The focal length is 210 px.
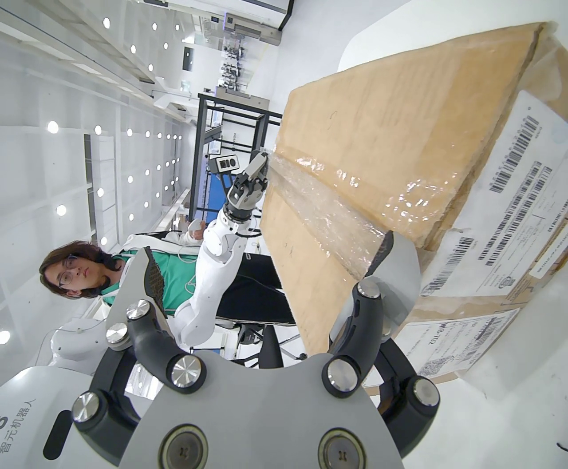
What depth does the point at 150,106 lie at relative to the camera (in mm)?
5284

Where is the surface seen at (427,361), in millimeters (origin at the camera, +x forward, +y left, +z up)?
(156, -123, -105)

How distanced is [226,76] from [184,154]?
2324mm

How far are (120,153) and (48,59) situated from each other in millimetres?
1908

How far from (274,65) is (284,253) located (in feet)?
18.013

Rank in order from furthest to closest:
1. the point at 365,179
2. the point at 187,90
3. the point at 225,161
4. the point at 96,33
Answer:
the point at 187,90
the point at 96,33
the point at 225,161
the point at 365,179

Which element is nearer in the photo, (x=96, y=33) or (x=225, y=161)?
(x=225, y=161)

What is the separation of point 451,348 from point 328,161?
183 mm

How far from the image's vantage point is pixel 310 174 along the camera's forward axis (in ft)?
0.716

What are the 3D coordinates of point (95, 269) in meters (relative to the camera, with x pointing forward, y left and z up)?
(0.840, 0.708, -0.169)

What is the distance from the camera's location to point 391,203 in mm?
118

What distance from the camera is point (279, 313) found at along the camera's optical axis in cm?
99.6

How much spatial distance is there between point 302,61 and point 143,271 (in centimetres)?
362.0

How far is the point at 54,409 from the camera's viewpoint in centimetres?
28.7

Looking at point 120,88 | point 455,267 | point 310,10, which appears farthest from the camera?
point 120,88

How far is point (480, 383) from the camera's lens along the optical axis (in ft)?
0.567

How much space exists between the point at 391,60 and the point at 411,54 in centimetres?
1.7

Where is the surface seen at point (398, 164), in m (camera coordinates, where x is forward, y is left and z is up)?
(0.115, -0.071, 0.035)

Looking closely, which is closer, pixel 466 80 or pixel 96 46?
pixel 466 80

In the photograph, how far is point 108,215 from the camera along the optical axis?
4.484 meters

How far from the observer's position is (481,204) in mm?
87

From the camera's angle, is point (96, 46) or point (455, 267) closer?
point (455, 267)

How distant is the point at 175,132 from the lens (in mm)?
5882
